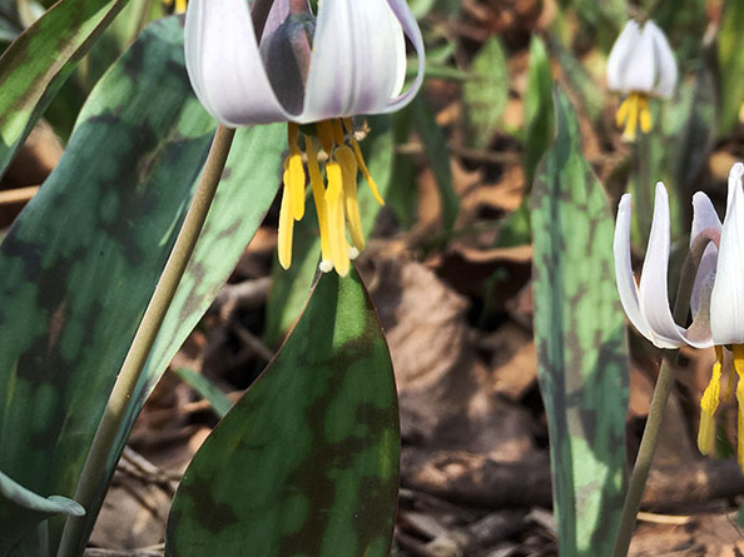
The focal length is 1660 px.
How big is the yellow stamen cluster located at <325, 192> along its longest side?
2.1 centimeters
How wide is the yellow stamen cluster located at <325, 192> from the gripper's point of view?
1.4 centimeters
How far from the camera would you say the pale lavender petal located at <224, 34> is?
21.9 centimeters
